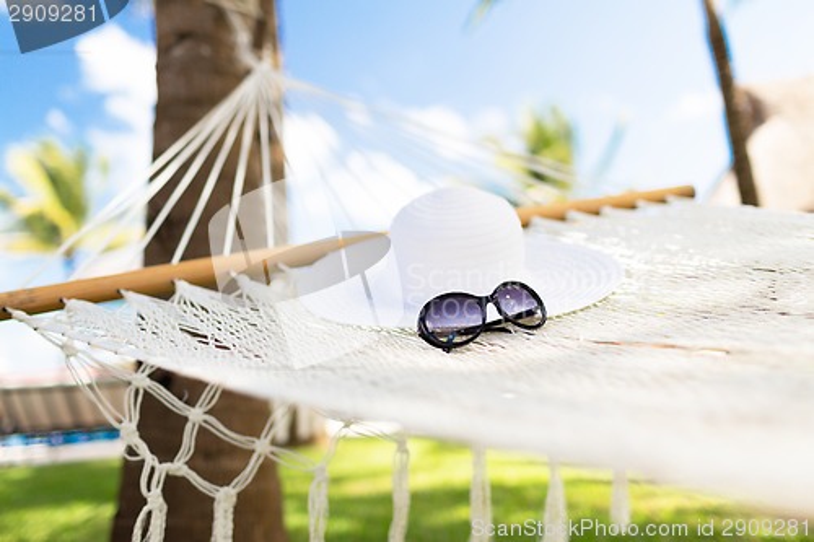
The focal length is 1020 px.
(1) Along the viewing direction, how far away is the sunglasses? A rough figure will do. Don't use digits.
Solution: one hundred fifteen centimetres
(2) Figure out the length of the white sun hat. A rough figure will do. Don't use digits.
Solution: thirty-nine centimetres
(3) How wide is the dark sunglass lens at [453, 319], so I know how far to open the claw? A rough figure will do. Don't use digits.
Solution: seven centimetres
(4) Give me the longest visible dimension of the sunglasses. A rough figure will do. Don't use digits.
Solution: fourteen centimetres
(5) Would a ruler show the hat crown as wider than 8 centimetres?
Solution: yes
